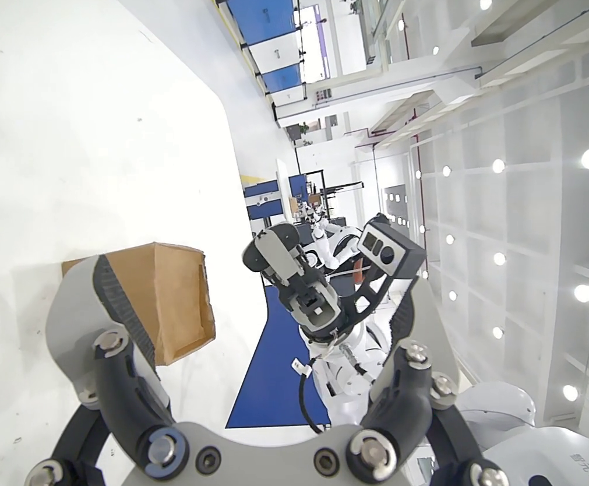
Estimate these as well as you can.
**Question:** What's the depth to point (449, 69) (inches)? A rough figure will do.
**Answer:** The camera is 190 inches from point (449, 69).

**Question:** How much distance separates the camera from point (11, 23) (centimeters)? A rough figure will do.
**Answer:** Approximately 18 centimeters.

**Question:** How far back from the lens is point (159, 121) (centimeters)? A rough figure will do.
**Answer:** 38 centimeters from the camera.

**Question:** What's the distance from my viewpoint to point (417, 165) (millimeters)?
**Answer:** Roughly 6812 millimeters.

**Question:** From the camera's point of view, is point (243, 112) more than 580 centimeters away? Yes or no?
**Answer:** no

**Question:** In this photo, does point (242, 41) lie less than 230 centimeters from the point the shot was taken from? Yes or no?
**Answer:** no

